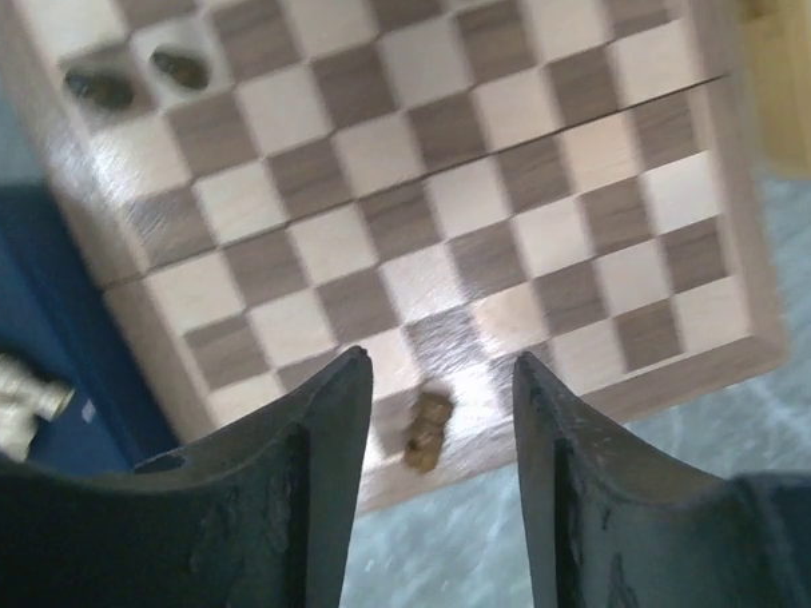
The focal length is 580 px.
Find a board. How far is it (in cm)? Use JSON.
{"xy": [440, 190], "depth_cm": 24.9}
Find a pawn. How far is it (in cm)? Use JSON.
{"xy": [177, 66], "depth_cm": 21.2}
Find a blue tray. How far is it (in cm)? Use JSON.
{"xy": [4, 297], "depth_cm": 26.3}
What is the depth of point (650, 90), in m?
0.247
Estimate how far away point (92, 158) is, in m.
0.232
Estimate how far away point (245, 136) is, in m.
0.236
